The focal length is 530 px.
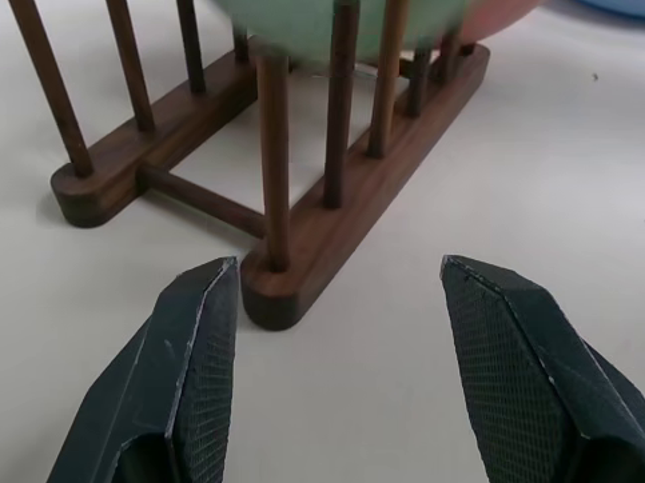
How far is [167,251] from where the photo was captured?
206 mm

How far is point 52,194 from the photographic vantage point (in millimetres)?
224

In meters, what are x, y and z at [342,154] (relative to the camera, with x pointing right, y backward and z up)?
(0.007, -0.186, 0.031)

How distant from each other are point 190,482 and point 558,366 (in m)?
0.05

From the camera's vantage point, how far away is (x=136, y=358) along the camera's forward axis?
6.8 cm

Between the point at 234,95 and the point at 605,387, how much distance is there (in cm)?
23.5

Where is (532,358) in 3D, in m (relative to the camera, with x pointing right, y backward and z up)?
(0.027, -0.069, -0.015)

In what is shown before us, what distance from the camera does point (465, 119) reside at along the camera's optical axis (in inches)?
10.94

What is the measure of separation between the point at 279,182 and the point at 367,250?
69 millimetres

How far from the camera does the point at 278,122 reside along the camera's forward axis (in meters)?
0.14

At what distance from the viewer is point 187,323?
0.238ft

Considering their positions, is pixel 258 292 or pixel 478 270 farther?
pixel 258 292

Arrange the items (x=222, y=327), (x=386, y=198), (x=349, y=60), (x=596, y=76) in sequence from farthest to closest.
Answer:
(x=596, y=76) > (x=386, y=198) > (x=349, y=60) > (x=222, y=327)

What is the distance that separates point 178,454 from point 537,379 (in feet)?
0.15

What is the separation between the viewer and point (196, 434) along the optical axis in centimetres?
6.6

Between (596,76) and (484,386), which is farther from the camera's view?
(596,76)

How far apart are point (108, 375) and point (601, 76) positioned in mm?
331

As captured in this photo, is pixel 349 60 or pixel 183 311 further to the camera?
pixel 349 60

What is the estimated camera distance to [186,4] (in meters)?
0.23

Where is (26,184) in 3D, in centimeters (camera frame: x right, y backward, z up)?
(-13.3, -22.7, 2.5)

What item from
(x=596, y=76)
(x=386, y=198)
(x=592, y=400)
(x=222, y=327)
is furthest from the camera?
(x=596, y=76)

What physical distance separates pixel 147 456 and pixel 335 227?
141 mm

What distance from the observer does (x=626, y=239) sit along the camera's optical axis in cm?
21.8
